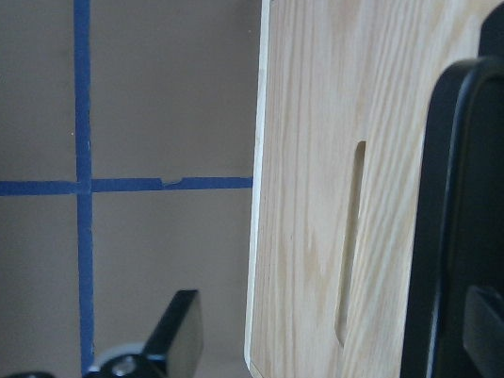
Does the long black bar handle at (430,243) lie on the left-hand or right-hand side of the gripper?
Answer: Right, no doubt.
